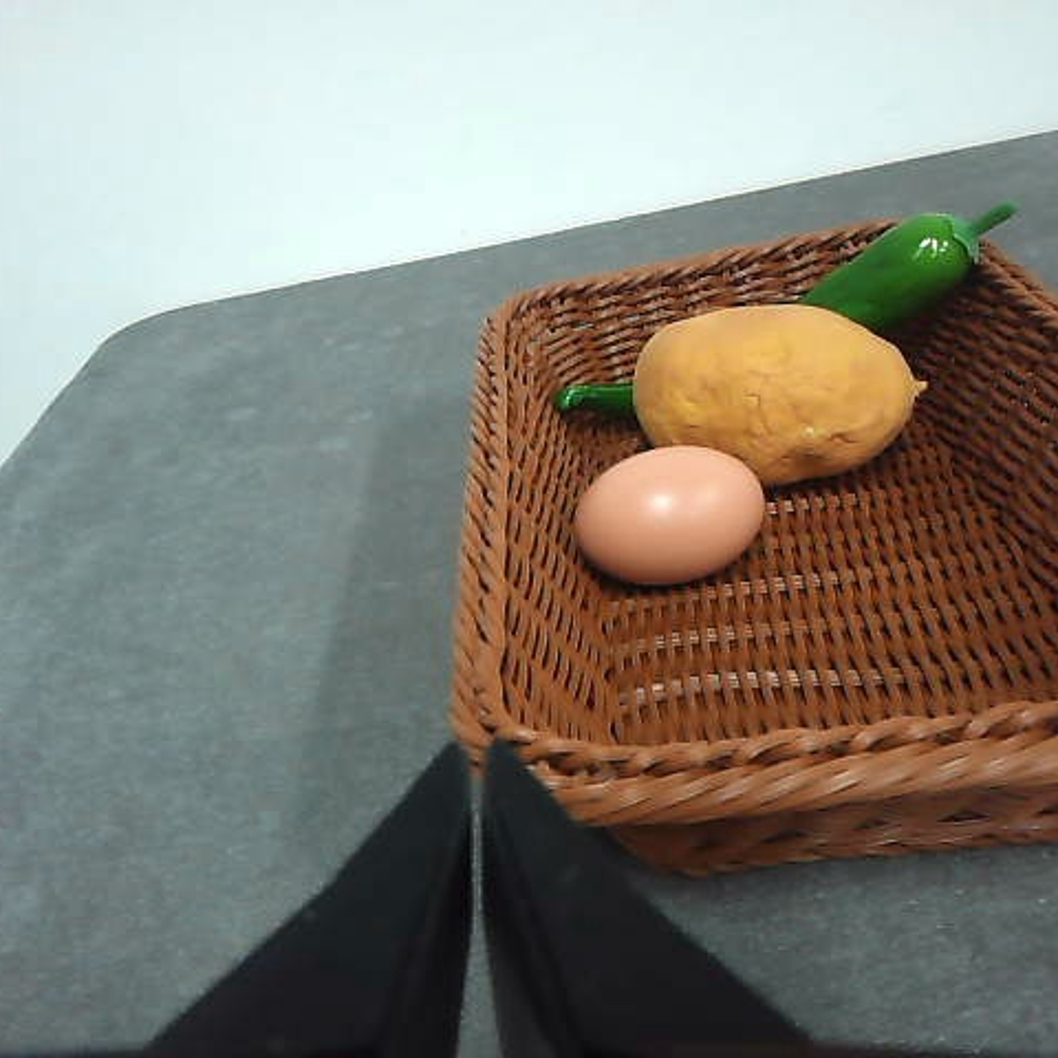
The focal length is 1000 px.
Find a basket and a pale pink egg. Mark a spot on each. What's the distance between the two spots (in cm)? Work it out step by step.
Basket: pixel (790, 772), depth: about 18.9 cm
Pale pink egg: pixel (671, 514), depth: about 30.1 cm
Offset across the image: about 5.0 cm
Depth offset = 30.1 - 18.9 = 11.2 cm
Straight-line distance = sqrt(offset across the image^2 + depth offset^2) = sqrt(5.0^2 + 11.2^2) = 12.3 cm
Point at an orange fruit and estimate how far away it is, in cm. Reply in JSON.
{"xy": [776, 391], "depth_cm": 32.4}
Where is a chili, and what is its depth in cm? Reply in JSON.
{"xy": [891, 272], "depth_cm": 36.7}
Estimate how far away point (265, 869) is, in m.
0.274
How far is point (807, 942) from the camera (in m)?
0.226
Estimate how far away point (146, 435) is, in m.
0.546
